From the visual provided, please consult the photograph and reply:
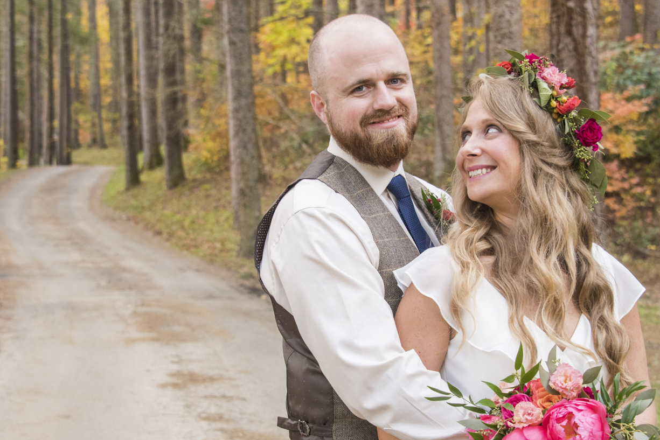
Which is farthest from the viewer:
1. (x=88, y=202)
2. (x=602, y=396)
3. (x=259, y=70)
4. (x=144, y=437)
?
(x=88, y=202)

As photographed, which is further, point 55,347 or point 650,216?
point 650,216

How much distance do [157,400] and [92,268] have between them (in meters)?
8.33

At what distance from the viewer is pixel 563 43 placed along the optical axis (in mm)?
6715

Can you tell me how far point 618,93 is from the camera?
16493mm

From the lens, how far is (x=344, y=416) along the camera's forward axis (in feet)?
7.43

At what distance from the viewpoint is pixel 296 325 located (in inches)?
91.2

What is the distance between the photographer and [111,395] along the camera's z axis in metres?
7.76

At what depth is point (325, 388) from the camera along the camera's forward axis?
227 centimetres

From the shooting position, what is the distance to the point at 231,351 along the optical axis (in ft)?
30.8

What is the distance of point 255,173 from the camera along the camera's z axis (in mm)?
15549

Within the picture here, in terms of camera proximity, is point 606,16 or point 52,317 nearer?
point 52,317

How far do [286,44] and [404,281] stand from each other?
58.8ft

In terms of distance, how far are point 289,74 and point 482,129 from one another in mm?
22523

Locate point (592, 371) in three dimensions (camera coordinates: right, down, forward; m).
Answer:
(0.69, 0.40, 2.01)

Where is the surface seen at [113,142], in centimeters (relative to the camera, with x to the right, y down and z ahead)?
(-1643, -583, 5931)

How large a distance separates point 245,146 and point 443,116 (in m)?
4.50

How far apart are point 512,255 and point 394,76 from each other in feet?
2.25

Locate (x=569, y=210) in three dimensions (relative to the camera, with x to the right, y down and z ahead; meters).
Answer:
(0.71, -0.03, 2.31)

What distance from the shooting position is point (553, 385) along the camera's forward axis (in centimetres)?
198

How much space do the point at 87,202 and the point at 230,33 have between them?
1331 cm

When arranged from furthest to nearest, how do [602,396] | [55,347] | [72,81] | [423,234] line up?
1. [72,81]
2. [55,347]
3. [423,234]
4. [602,396]

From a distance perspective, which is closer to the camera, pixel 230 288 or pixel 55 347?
pixel 55 347
